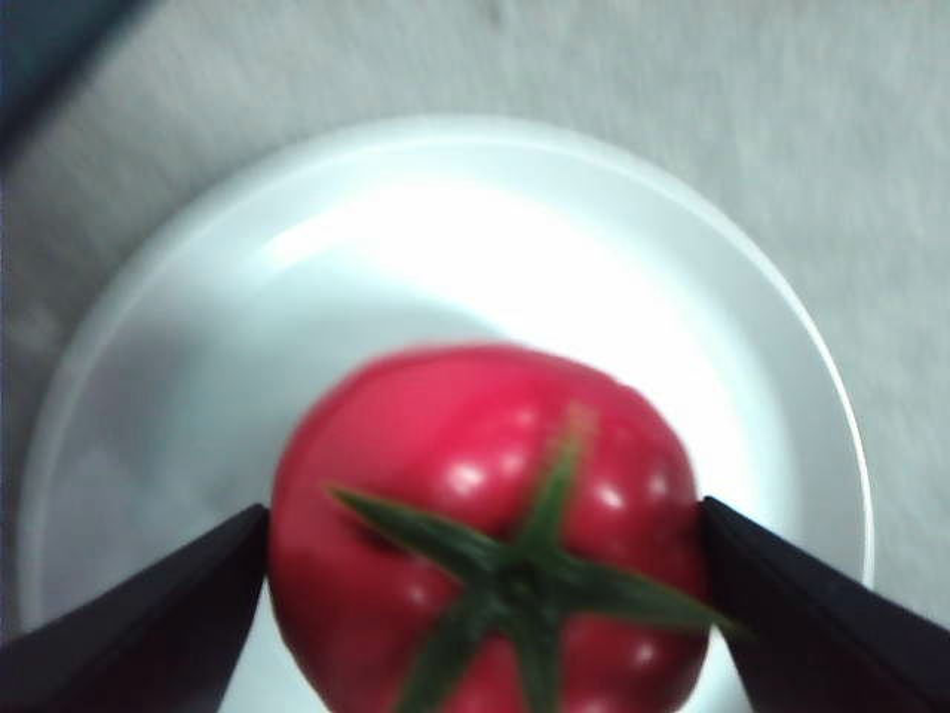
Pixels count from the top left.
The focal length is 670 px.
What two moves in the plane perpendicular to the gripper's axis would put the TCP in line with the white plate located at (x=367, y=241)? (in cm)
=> Left by 3.2 centimetres, up by 3.8 centimetres.
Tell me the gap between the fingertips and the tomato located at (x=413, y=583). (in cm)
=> ~2.8 centimetres.
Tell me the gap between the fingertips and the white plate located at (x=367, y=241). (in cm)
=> ~8.6 centimetres.
